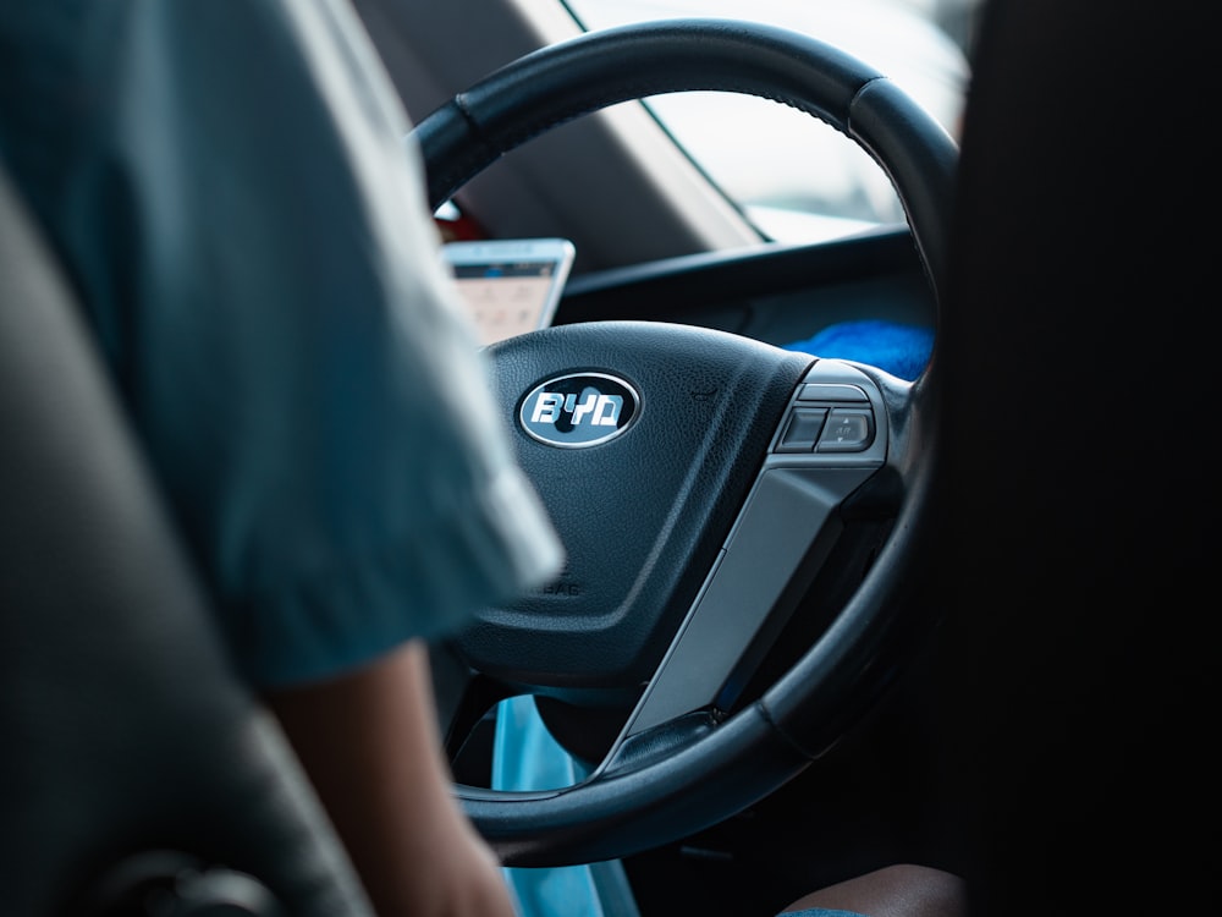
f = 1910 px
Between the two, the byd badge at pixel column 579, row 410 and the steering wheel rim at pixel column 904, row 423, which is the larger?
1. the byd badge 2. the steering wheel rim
2

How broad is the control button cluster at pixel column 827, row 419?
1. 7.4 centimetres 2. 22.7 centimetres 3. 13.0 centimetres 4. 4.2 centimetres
4

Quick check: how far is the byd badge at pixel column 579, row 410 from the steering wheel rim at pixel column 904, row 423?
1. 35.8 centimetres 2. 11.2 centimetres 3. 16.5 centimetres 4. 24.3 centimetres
3

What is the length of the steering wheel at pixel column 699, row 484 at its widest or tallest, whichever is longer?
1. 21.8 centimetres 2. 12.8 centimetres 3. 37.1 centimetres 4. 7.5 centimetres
3

